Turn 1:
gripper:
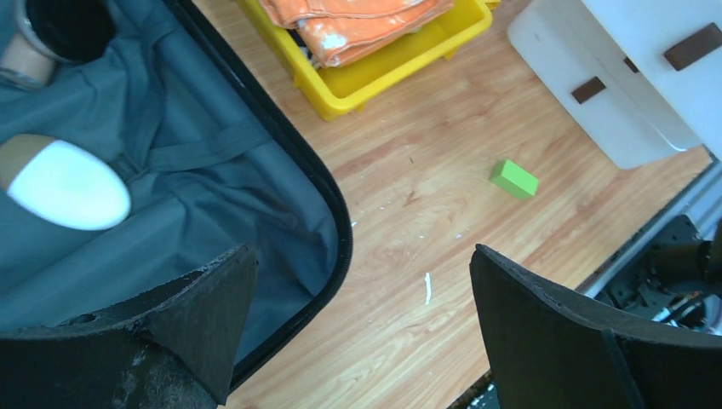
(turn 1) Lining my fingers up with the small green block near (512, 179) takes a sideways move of 17.3 cm right.
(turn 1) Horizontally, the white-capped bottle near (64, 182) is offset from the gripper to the left.
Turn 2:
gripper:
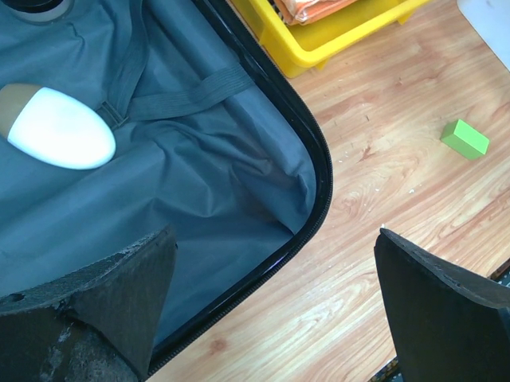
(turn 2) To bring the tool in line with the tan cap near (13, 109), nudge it left.
